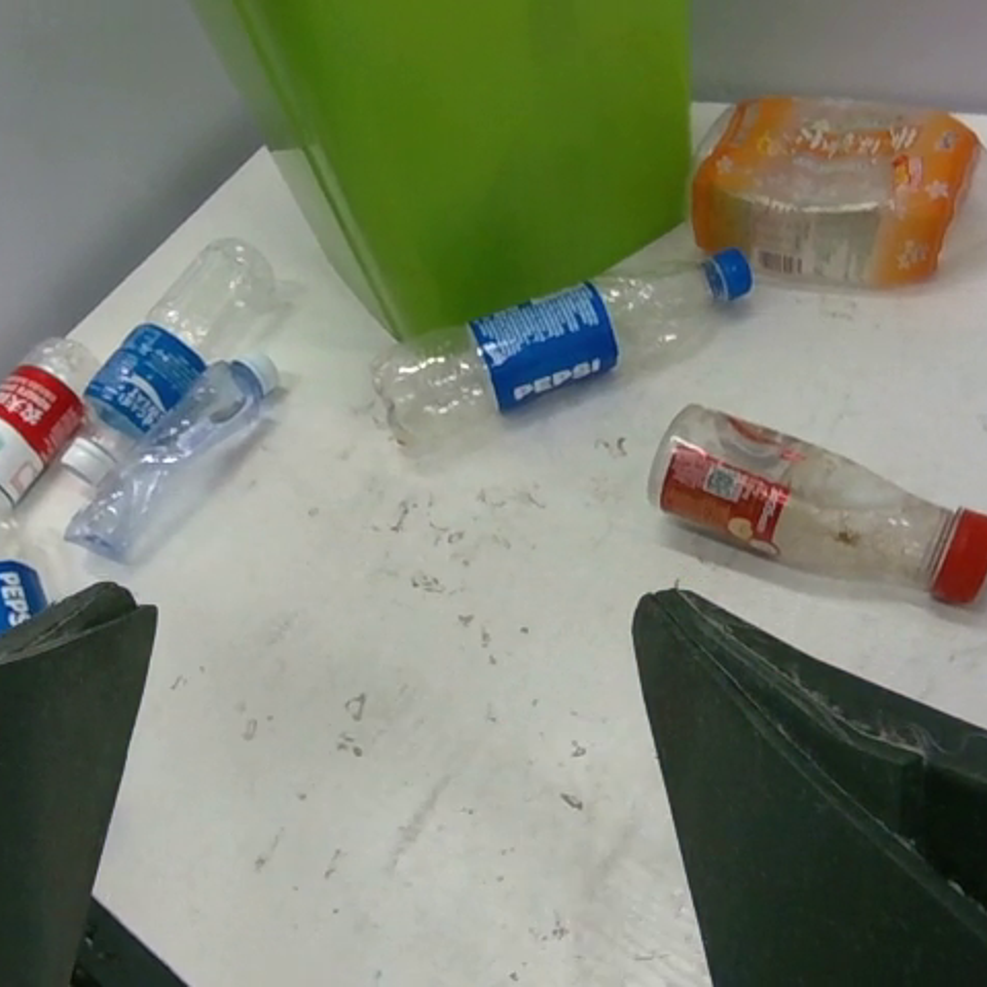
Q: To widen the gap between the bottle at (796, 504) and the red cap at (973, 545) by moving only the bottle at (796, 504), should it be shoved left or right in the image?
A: left
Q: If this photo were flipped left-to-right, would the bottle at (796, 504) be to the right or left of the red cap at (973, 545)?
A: right
